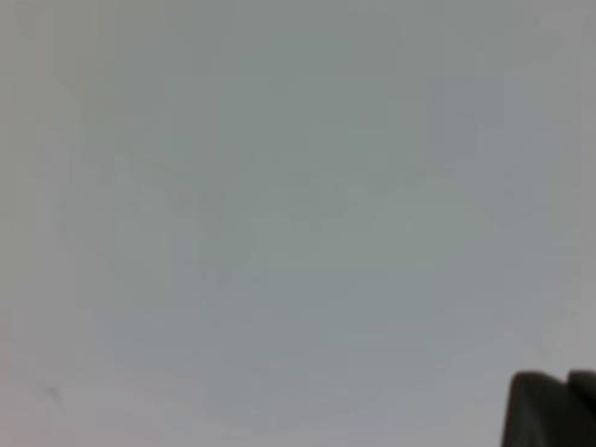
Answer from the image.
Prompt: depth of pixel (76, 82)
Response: 35.8 cm

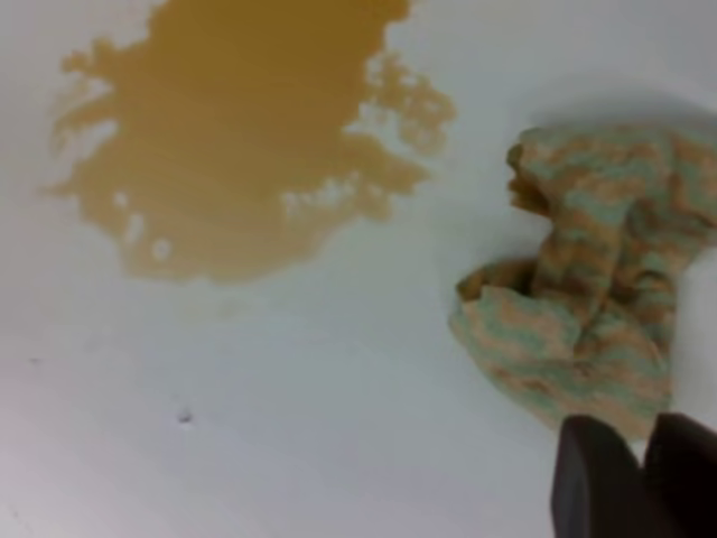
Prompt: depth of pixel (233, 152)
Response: 31.4 cm

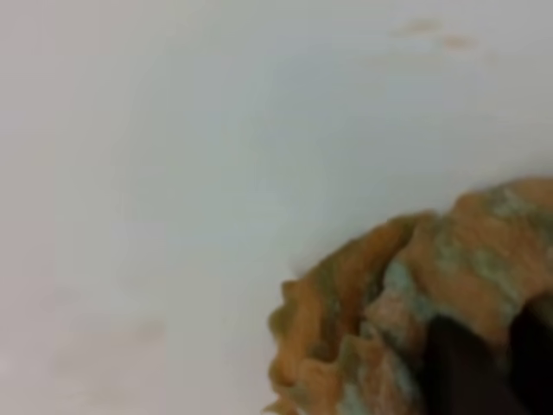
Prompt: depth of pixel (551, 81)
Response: 11.7 cm

